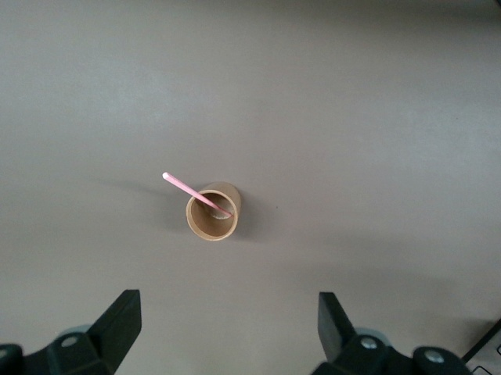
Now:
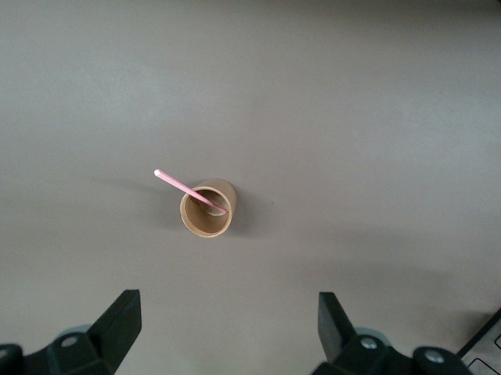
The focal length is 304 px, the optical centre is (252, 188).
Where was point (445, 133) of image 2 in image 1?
[449, 140]
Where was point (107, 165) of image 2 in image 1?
[113, 166]
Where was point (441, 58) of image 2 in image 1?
[446, 67]
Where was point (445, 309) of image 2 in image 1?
[448, 316]
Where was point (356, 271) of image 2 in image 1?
[359, 276]
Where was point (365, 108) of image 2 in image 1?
[371, 115]
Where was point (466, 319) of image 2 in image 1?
[469, 326]
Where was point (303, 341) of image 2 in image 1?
[305, 346]
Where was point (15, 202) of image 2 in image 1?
[20, 202]
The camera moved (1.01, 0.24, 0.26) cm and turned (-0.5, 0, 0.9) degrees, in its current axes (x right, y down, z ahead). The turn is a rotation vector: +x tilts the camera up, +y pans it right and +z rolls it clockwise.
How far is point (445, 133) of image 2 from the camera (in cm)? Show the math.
In image 1: (449, 140)
Lens distortion: small
With the camera's turn undone = (449, 140) rotated by (0.5, 0, -0.9) degrees = (448, 134)
Parallax in x = 448 - 445 = 3 px, too small to triangulate
Depth: about 56.6 cm
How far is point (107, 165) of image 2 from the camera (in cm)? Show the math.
In image 1: (113, 166)
Lens distortion: small
With the camera's turn undone = (113, 166) rotated by (0.5, 0, -0.9) degrees = (113, 166)
Parallax in x = 113 - 107 = 6 px, too small to triangulate
Depth: about 58.7 cm
